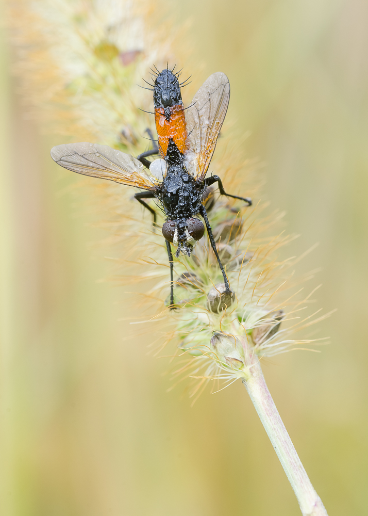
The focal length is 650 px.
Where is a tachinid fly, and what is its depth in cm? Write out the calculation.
Position in the image: (172, 164)
Edge pixels: (170, 307), (179, 74)
Apparent size = sqrt((179 - 170)^2 + (307 - 74)^2) = 233 px
True size ≈ 1.3 cm
Depth = focal length * true size / apparent size = 650 * 1.3 / 233 = 3.6 cm
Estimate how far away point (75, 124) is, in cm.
4.4
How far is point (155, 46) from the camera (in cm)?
4.4
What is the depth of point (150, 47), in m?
0.044
